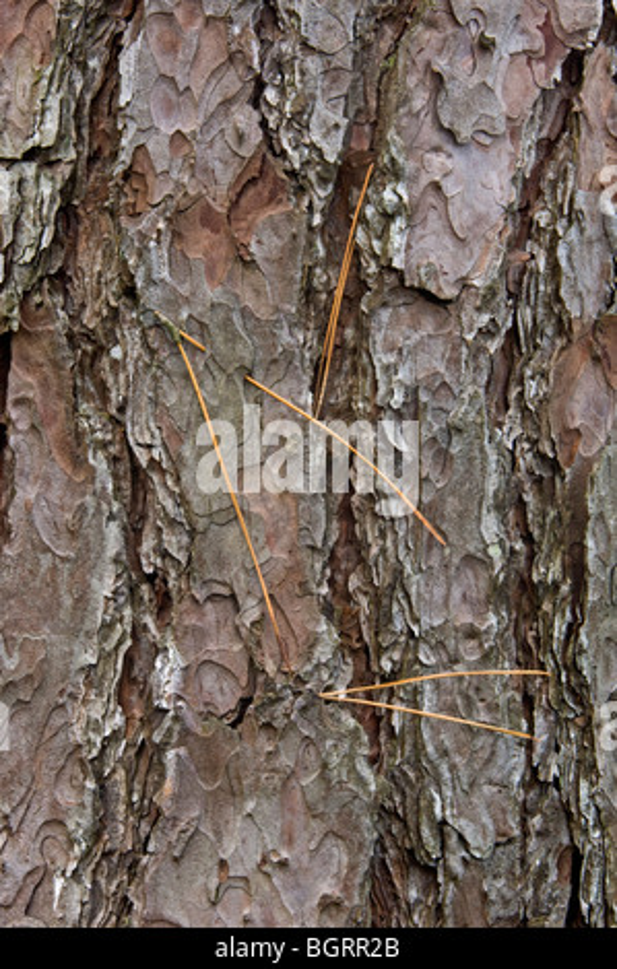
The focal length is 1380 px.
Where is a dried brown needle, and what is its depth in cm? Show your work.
Location: (236, 499)
Endpoints: (178, 330), (289, 669)
Size in the image = √((289 - 178)² + (669 - 330)²) = 357 px
Actual size ≈ 12.3 cm
Depth = focal length · actual size / size in the image = 1380 · 12.3 / 357 = 47.5 cm
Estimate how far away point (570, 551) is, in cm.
48.9
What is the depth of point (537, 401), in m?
0.48
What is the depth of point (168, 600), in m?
0.48
